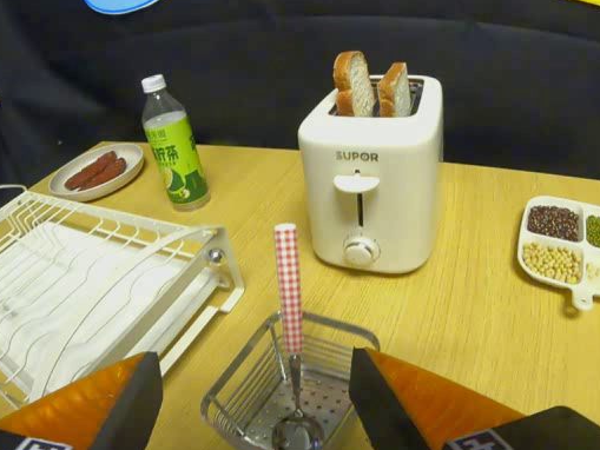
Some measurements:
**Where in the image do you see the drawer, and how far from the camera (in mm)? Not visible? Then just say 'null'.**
null

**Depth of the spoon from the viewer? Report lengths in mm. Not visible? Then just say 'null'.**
218

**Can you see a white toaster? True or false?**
true

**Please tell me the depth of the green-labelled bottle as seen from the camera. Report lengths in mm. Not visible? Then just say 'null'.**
447

